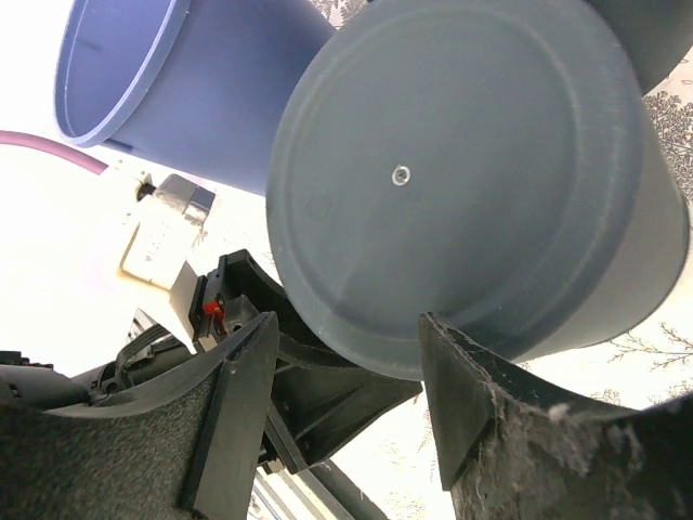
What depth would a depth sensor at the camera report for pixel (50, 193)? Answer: 62.1 cm
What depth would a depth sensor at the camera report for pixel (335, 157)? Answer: 18.6 cm
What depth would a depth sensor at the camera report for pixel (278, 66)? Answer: 35.9 cm
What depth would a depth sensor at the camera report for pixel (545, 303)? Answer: 12.8 cm
